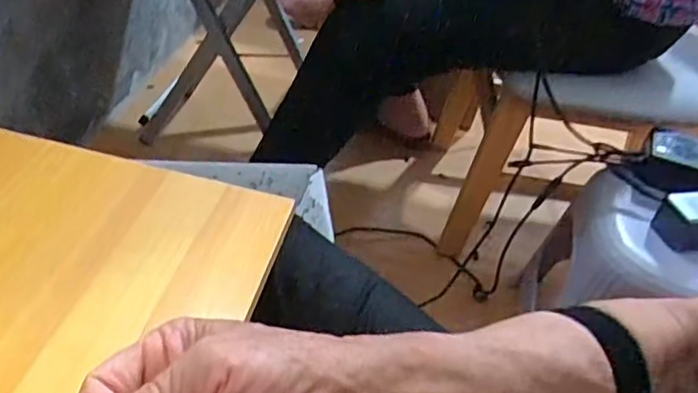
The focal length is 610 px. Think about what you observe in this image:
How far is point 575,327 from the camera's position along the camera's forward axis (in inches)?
13.30

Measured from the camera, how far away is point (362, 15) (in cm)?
107.1

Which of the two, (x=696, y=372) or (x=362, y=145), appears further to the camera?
(x=362, y=145)

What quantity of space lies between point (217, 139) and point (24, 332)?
105.6 cm

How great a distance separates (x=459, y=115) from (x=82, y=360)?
1.201 m

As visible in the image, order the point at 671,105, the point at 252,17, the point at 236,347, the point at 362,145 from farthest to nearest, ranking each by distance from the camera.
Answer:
the point at 252,17
the point at 362,145
the point at 671,105
the point at 236,347

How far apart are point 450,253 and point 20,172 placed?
843 mm

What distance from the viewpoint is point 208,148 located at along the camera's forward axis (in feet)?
4.417

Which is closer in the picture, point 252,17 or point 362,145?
point 362,145

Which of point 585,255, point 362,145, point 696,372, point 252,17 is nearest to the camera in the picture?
point 696,372

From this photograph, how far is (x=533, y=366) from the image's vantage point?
31.4 cm

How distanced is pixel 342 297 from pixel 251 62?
4.104 ft

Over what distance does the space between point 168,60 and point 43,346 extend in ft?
4.389

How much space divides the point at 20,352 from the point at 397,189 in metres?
1.044

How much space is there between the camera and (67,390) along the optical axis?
0.305 meters

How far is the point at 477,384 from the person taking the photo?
30.2cm

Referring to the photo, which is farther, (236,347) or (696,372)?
(696,372)

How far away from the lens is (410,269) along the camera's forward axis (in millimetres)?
1149

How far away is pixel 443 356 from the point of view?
30.1 cm

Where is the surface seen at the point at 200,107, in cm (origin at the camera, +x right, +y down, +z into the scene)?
(-37.2, -22.2, 146.9)

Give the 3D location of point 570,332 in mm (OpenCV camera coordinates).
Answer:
(111, 70, 334)

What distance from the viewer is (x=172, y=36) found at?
1.530 metres

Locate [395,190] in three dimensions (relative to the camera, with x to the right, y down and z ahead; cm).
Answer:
(9.3, -1.3, 131.5)
